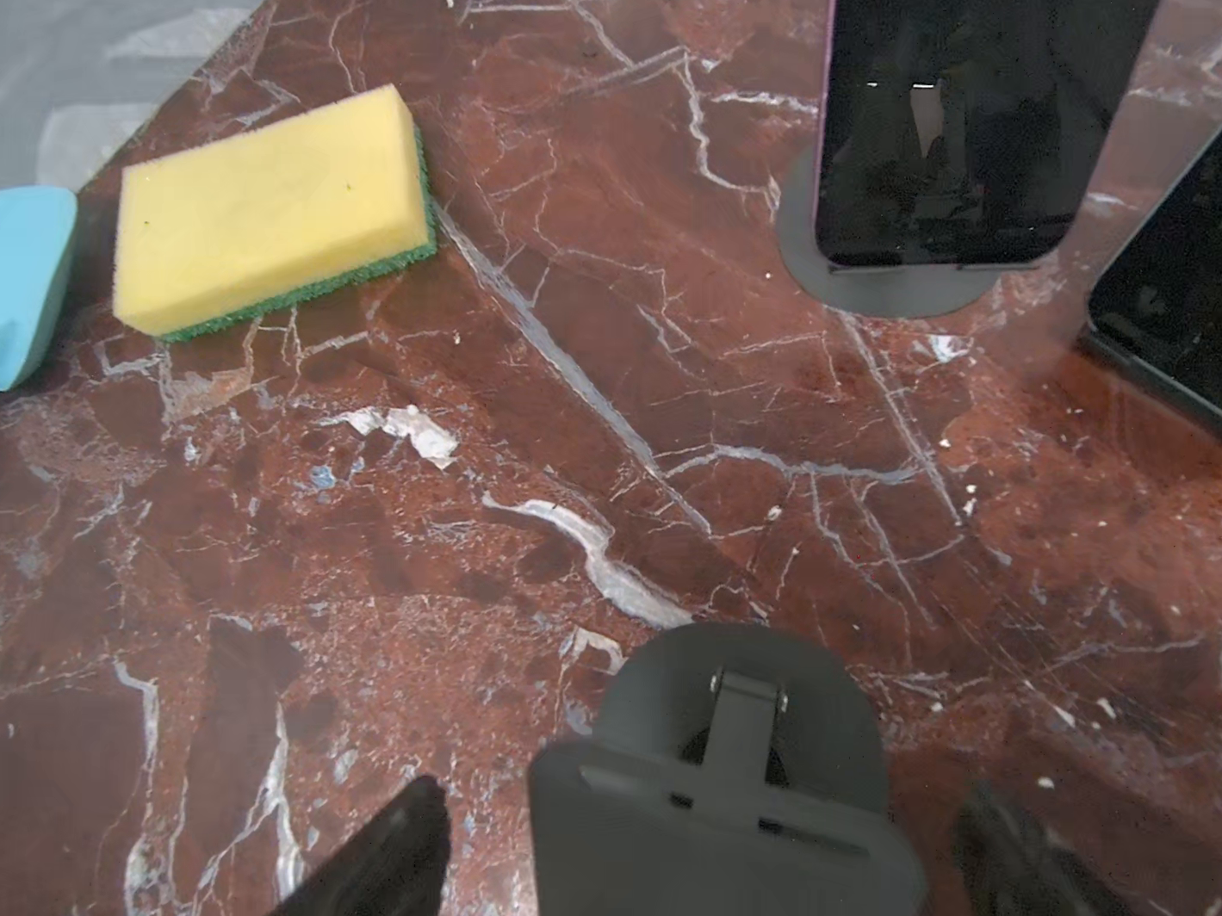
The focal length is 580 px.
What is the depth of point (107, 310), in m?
0.242
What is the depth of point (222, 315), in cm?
22.4
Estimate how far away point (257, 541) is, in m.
0.201
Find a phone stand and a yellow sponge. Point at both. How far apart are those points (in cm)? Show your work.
Phone stand: pixel (908, 291), depth ≈ 20.4 cm
Yellow sponge: pixel (259, 219), depth ≈ 22.0 cm
Gap in the image plane ≈ 24.0 cm
Depth gap = 22.0 − 20.4 = 1.6 cm
Distance = √(gap in the image plane² + depth gap²) = √(24.0² + 1.6²) = 24.1 cm
